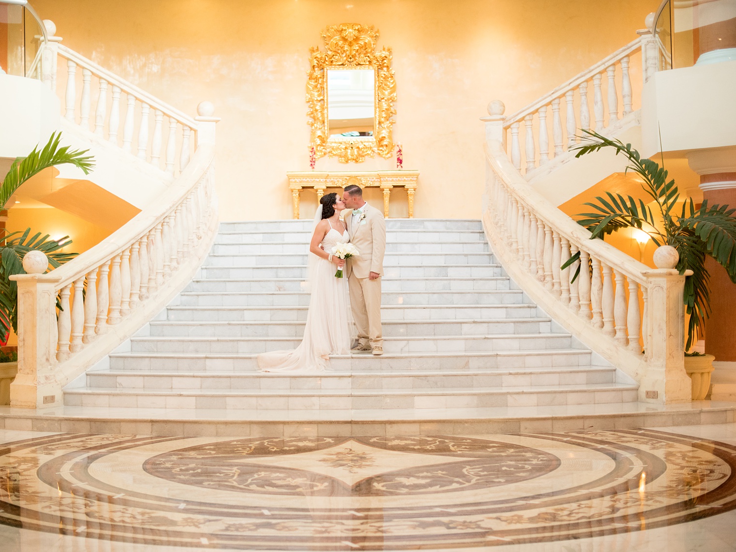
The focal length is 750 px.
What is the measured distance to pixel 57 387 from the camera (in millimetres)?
5895

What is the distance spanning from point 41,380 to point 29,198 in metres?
4.59

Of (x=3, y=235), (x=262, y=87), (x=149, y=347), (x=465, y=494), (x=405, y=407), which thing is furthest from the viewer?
(x=262, y=87)

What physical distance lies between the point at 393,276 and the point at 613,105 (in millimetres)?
3096

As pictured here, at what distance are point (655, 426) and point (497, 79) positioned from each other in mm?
8106

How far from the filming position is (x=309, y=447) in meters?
4.77

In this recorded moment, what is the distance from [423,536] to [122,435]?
2898 millimetres

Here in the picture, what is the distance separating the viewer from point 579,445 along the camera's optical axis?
4.80 meters

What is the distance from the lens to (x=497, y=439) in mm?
4987

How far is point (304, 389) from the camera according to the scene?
5.99m

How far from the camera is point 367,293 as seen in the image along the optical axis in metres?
6.44

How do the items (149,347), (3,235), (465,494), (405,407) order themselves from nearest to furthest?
(465,494) → (405,407) → (149,347) → (3,235)

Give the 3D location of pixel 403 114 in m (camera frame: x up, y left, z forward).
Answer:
(2.68, -0.59, 12.48)

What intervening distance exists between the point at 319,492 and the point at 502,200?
5379 mm

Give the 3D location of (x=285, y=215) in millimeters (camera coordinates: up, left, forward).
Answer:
(988, 1347, 12291)

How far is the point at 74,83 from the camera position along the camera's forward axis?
7.88 meters

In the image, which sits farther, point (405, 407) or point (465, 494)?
point (405, 407)

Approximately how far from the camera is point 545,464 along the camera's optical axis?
4287mm

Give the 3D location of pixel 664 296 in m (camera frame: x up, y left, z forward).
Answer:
(-0.16, -2.32, 5.94)

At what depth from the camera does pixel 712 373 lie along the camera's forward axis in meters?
7.03

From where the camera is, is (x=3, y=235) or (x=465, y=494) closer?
(x=465, y=494)

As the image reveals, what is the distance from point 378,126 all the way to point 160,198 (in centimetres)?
555

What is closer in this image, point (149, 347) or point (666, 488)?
point (666, 488)
